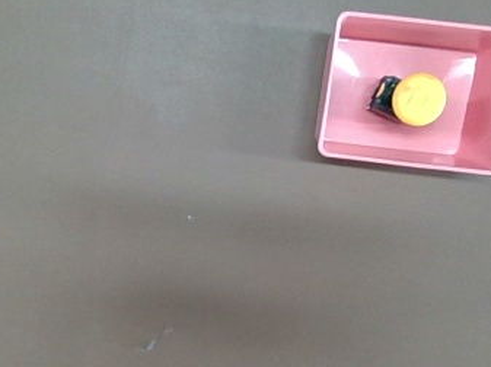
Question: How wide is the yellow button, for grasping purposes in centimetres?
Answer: I'd put it at 3.9 cm.

